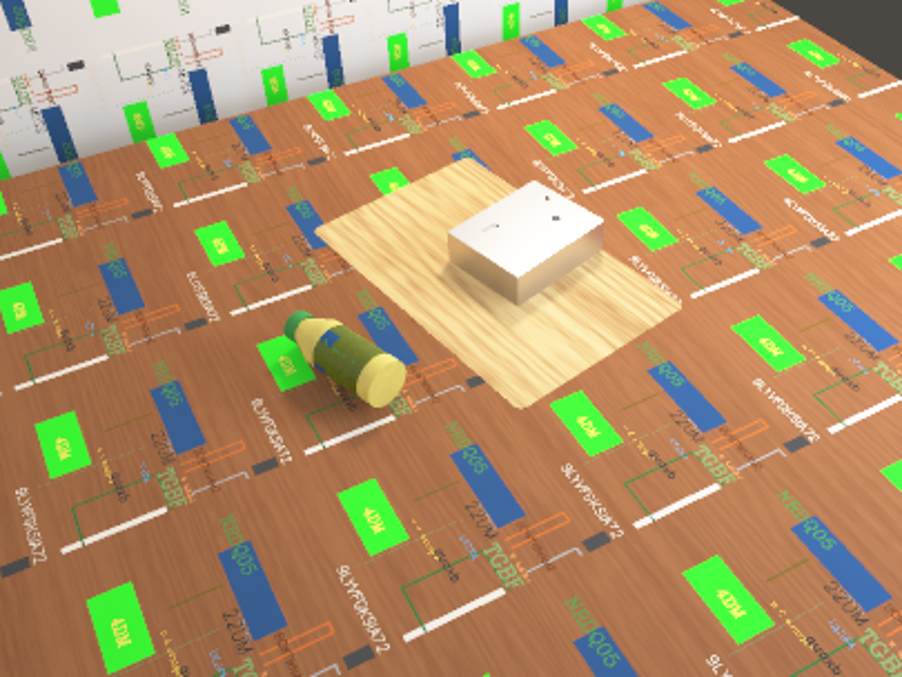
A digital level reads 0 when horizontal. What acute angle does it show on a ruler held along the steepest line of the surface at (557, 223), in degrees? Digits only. 0
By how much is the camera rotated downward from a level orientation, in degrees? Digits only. 44
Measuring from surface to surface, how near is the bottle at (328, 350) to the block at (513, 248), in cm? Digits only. 14.8
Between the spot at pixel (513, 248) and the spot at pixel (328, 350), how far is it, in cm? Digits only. 22.0
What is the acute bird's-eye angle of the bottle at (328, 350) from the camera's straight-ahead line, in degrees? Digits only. 44
